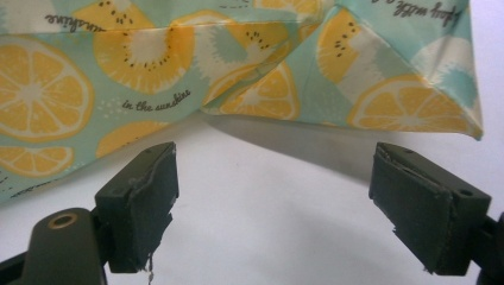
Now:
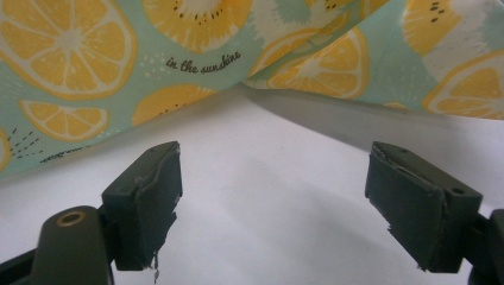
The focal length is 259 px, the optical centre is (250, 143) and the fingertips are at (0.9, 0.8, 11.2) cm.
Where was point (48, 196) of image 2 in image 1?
[20, 225]
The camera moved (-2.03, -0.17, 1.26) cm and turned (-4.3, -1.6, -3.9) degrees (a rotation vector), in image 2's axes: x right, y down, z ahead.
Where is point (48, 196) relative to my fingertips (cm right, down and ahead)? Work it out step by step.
Match in image 1: (20, 225)
Lens distortion: small
Without the rotation = (20, 225) rotated by (4.3, 1.6, 3.9) degrees = (32, 188)
Shift in x = 32 - 48 = -16 px
Pixels from centre = 32 - 250 = -218 px
Depth = (focal length * move right - pixels from centre * move ahead) / shift = (259 * (-2.03) - (-218) * 1.26) / (-16) = (-525.77 - (-274.68)) / (-16) = -251.09 / (-16) = 15.7 cm
Right of the camera: about -12.4 cm
Down from the camera: about 3.3 cm
Offset = (right, down, depth) - fingertips = (-12.4, 3.3, 15.7) - (0.9, 0.8, 11.2) = (-13.3, 2.5, 4.5) cm
Is that point where the fingertips would close? no
